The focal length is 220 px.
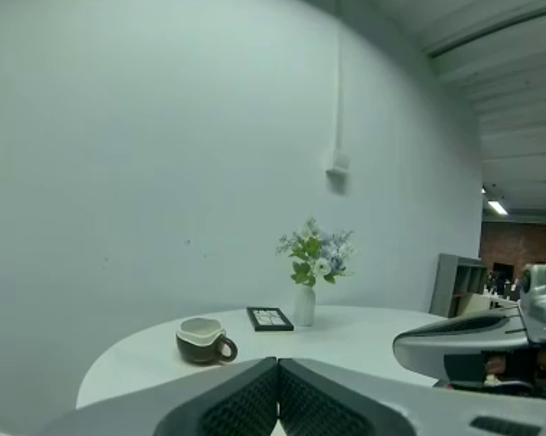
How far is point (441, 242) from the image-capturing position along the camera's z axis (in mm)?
1257

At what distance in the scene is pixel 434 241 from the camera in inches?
47.59

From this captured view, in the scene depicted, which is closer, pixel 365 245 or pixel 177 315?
pixel 177 315

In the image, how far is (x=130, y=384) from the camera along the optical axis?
249mm

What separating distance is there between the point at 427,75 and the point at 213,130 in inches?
63.98

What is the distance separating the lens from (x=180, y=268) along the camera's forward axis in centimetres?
61.7

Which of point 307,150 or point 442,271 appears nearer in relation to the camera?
point 307,150

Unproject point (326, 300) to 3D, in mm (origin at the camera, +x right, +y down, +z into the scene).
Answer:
(220, 332, 830)

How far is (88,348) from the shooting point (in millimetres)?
472

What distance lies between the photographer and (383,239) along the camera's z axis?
3.234 feet

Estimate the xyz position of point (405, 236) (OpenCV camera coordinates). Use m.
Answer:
(0.711, 0.083, 1.063)

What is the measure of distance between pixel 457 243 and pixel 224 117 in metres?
1.798

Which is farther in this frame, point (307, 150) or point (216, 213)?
point (307, 150)

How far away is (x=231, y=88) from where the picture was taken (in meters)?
0.711

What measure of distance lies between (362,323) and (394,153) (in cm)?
86.0

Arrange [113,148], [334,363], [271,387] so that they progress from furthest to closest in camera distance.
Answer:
[113,148] → [334,363] → [271,387]

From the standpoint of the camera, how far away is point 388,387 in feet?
0.185

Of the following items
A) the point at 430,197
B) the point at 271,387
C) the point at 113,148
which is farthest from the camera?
the point at 430,197

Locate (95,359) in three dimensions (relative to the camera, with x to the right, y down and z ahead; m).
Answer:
(-0.563, 0.419, 0.475)

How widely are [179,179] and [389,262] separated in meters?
1.002

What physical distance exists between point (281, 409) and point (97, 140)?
76.9 cm

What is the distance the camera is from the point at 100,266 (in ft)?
1.709

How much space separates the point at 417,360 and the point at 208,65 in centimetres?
90.4
